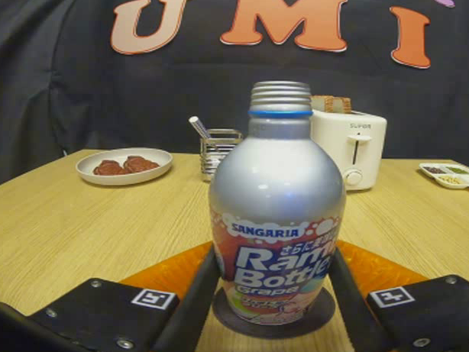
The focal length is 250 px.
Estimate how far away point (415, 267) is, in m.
0.21
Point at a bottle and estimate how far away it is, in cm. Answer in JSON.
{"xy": [278, 185], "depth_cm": 9.5}
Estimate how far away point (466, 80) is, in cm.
65.7
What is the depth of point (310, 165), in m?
0.10
